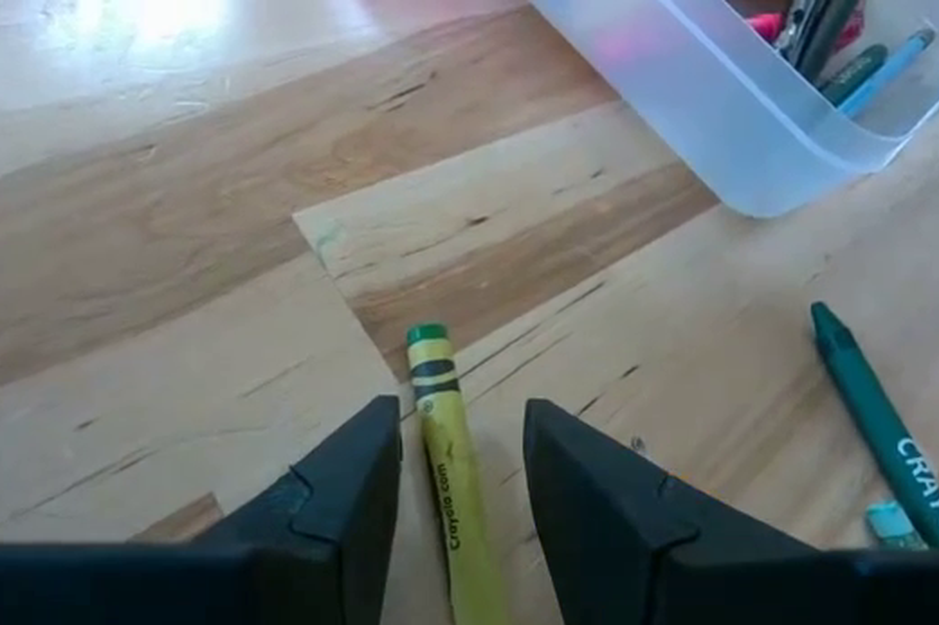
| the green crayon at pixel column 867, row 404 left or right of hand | Right. |
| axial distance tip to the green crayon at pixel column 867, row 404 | 0.018 meters. |
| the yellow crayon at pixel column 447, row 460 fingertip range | 0.011 meters. |
